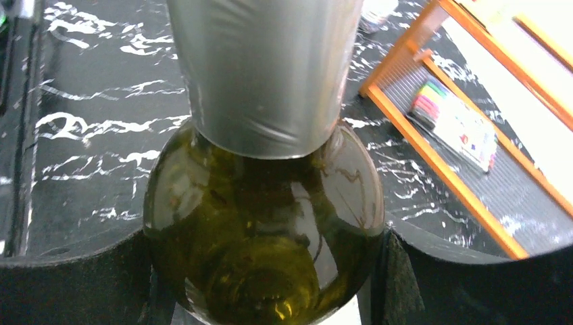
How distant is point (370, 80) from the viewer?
392mm

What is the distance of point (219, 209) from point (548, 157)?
658 millimetres

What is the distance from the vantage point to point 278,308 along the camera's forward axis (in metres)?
0.074

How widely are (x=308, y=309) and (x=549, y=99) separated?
1.038 ft

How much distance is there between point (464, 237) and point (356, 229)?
35.5 centimetres

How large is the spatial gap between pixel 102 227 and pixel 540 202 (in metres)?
0.585

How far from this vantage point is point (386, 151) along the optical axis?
38.9 centimetres

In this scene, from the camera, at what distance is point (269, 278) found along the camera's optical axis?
7.3 cm

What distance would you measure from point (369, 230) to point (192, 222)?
5.1cm

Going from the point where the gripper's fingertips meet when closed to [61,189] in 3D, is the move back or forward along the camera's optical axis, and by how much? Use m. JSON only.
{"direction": "forward", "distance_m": 0.088}

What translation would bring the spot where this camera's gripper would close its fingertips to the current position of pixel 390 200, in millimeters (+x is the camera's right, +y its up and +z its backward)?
(131, -24, -201)

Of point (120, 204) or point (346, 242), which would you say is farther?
point (120, 204)

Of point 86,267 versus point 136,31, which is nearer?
point 86,267

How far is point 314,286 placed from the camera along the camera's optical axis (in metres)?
0.076

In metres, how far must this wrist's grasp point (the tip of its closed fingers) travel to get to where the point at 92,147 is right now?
0.204

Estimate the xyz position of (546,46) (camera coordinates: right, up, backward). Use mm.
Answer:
(305, 140, -341)

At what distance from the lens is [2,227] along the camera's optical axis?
0.214m

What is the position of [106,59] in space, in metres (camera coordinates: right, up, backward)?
(-0.193, 0.113, -0.310)

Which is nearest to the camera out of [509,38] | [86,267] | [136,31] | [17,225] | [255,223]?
[86,267]

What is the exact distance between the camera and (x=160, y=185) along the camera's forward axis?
0.084 metres

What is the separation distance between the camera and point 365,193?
0.285ft

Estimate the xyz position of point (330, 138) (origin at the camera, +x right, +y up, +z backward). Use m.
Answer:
(0.012, 0.008, -0.082)

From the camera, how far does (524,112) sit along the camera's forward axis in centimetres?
54.9

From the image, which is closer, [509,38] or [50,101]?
[50,101]

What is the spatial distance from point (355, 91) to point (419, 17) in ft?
0.430

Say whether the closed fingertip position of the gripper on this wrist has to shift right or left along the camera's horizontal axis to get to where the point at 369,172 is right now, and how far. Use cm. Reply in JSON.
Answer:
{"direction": "right", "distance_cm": 3.3}

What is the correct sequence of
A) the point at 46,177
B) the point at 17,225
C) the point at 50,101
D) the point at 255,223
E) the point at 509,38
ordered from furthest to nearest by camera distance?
the point at 509,38 > the point at 50,101 > the point at 46,177 > the point at 17,225 > the point at 255,223
